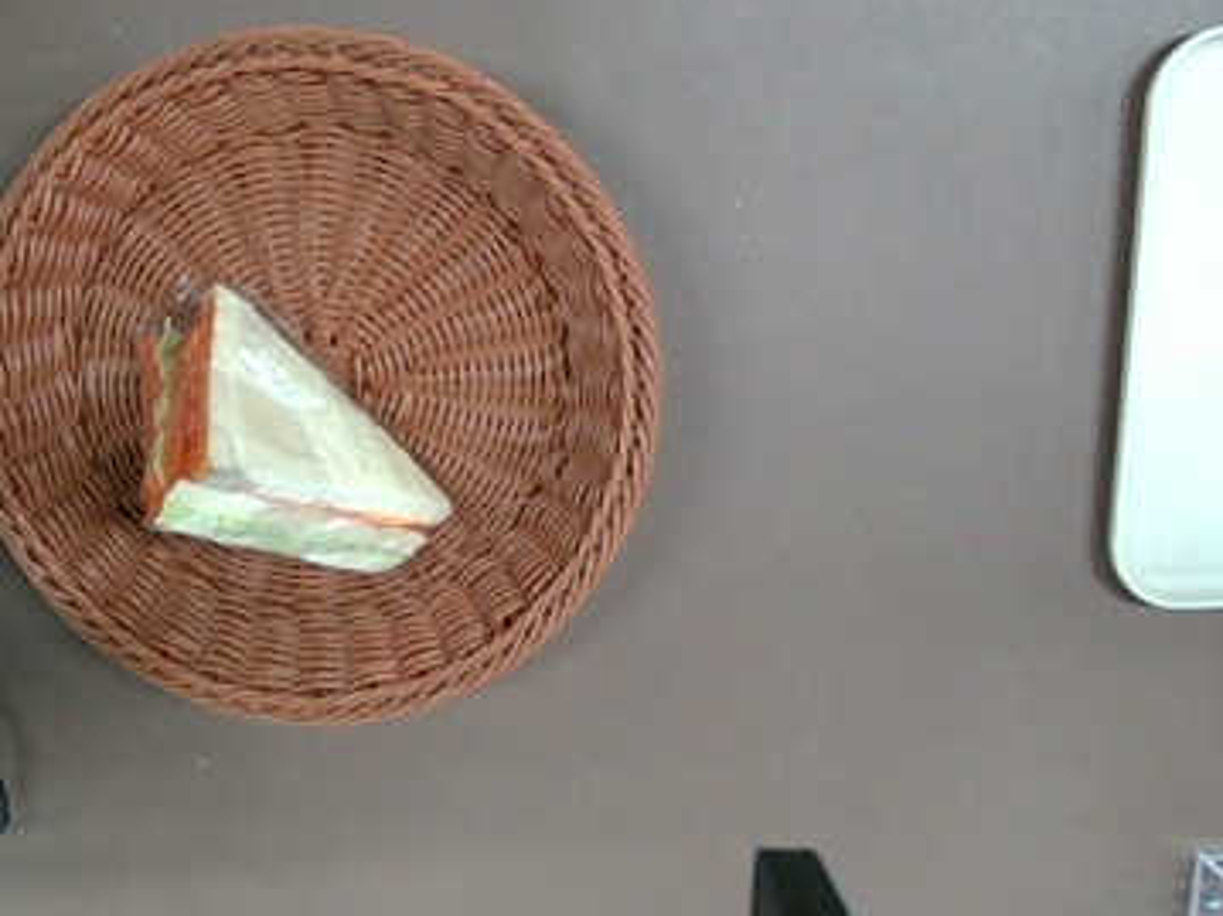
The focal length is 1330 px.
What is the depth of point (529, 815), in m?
0.65
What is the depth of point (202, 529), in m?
0.50
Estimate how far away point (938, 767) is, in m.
0.65
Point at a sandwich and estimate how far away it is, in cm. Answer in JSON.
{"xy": [264, 461], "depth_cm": 49.6}
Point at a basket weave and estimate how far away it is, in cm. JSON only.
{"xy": [352, 178], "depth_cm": 57.0}
